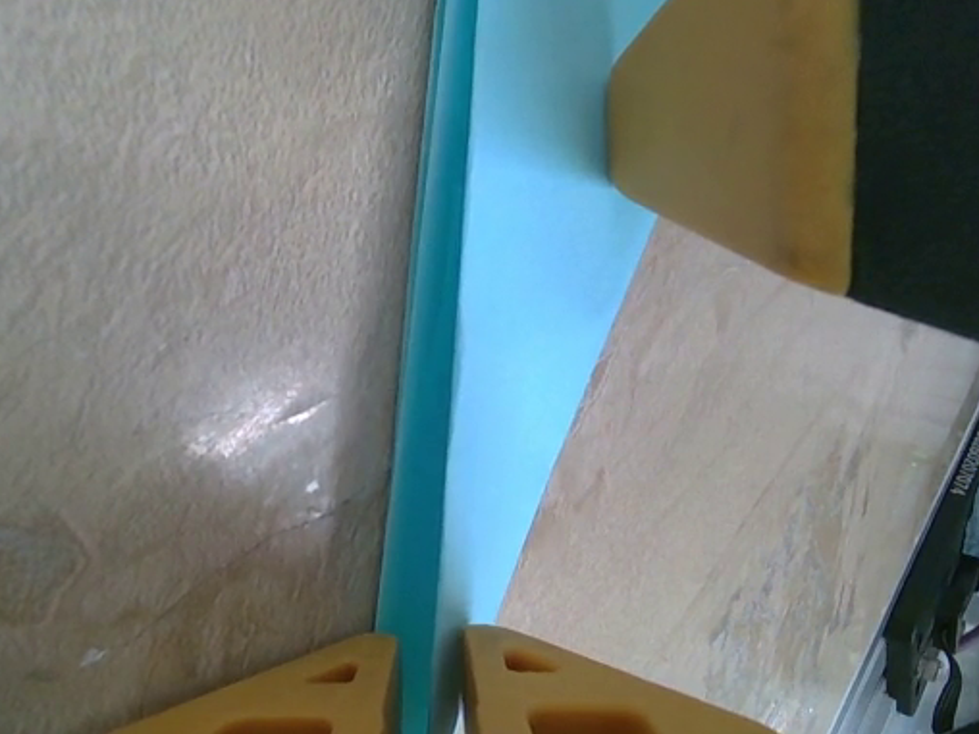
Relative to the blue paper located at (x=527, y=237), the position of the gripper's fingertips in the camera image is lower.
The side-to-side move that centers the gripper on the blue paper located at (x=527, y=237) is 13 mm right.
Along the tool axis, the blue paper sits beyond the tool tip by 26 mm.
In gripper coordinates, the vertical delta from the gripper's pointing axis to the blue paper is 47 mm up.
